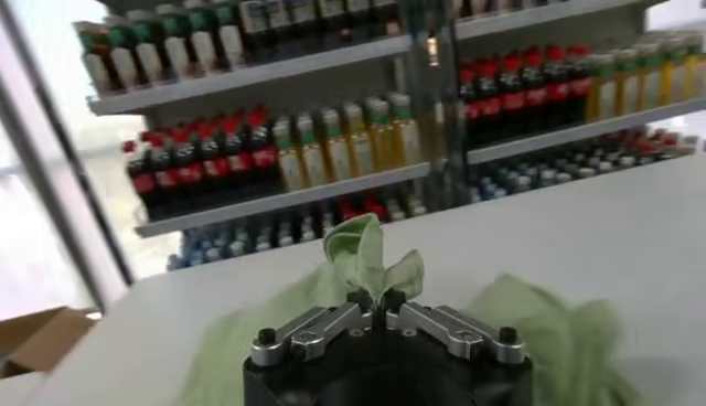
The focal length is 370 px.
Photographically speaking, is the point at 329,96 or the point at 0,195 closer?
the point at 329,96

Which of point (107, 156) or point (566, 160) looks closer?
point (566, 160)

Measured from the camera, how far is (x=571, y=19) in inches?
52.98

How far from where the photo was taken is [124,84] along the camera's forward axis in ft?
3.22

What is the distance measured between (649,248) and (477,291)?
196mm

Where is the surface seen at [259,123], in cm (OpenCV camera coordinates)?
(-26.7, -24.6, 104.0)

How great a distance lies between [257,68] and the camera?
38.05 inches

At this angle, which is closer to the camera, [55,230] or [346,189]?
[346,189]

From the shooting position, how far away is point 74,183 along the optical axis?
165.2cm

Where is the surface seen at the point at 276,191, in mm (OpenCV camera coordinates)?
(-228, -52, 1083)

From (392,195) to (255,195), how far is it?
1.611 ft

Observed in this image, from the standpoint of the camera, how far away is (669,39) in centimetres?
110.9

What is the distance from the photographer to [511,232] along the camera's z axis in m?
0.48

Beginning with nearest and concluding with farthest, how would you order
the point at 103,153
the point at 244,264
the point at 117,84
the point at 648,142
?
1. the point at 244,264
2. the point at 117,84
3. the point at 648,142
4. the point at 103,153

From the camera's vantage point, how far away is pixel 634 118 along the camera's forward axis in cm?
109.9

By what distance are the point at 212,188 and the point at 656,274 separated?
39.91 inches

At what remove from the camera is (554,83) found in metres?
1.07

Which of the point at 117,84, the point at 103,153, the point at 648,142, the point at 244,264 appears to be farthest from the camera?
the point at 103,153

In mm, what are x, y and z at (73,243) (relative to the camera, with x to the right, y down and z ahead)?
(-1324, 162, 1707)

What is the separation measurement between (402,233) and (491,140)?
2.360 feet

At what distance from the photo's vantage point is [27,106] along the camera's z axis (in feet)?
5.01

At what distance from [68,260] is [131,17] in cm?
138.3

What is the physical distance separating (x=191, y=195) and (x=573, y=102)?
46.45 inches
